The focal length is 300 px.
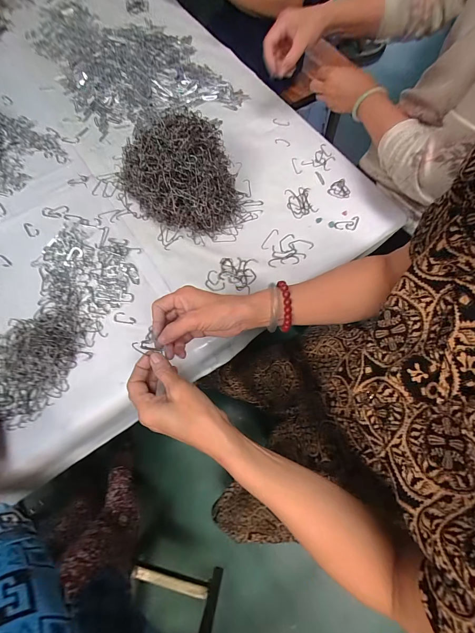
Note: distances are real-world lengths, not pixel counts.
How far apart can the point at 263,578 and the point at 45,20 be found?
167.6 cm

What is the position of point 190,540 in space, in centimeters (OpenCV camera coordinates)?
(-16.2, 77.5, 102.5)

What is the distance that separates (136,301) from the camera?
1.597 ft

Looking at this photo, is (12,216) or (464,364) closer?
(464,364)

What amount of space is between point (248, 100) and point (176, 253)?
0.412 m

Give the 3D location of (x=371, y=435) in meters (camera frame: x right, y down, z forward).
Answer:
(0.141, 0.125, 0.311)

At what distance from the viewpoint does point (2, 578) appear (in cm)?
24.2

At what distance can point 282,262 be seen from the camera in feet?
1.690

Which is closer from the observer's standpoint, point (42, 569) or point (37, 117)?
point (42, 569)

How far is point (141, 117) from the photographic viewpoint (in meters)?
0.609

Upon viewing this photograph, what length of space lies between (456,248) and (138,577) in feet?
3.781

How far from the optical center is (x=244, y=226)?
0.540 m

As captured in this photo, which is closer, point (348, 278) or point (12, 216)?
point (348, 278)

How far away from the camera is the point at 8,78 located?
2.030 ft

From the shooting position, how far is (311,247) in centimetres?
52.4

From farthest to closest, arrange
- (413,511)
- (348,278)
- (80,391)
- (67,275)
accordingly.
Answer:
(67,275) → (80,391) → (348,278) → (413,511)

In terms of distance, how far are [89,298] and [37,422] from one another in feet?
0.639

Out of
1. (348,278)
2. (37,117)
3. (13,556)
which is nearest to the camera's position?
(13,556)

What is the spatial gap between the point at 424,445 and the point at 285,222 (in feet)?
1.365

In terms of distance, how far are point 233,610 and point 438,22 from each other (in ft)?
5.120

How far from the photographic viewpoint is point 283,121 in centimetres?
63.1

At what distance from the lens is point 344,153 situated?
629mm

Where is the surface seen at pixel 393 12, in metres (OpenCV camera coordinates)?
(0.267, -0.520, 0.506)
